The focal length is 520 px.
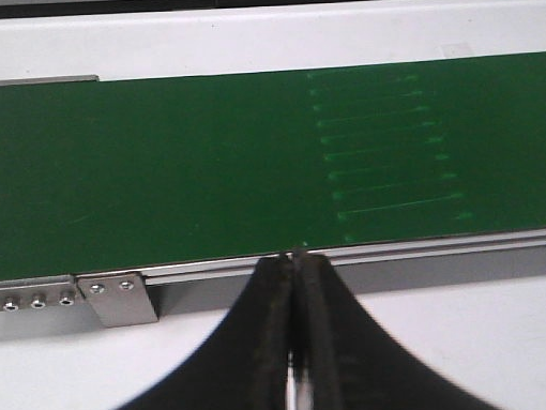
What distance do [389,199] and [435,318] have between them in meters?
0.093

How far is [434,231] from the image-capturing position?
306 mm

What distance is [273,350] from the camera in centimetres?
8.0

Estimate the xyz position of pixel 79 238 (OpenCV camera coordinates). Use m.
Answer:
(-0.109, 0.018, 0.303)

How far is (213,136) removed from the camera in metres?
0.345

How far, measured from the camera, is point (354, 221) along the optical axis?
12.19 inches

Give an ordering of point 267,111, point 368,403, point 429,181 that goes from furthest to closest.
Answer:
1. point 267,111
2. point 429,181
3. point 368,403

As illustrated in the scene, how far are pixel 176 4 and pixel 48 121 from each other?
0.761ft

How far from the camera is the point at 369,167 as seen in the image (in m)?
0.331

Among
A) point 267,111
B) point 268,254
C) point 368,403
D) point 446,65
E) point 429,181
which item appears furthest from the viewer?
point 446,65

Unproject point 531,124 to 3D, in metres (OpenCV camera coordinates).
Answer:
(0.176, -0.055, 0.352)

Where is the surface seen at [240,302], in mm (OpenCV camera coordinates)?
(-6, 18, 97)

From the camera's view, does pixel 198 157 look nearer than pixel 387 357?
No

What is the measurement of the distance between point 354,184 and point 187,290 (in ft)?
0.440

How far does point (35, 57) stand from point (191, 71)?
14.2cm

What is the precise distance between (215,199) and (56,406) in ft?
0.496

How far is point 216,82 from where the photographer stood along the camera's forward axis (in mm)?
372

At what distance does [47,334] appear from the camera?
34.4 centimetres

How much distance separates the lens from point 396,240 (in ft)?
0.994

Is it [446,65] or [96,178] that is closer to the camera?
[96,178]

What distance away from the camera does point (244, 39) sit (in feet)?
1.630

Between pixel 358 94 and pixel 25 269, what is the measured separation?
0.236 metres
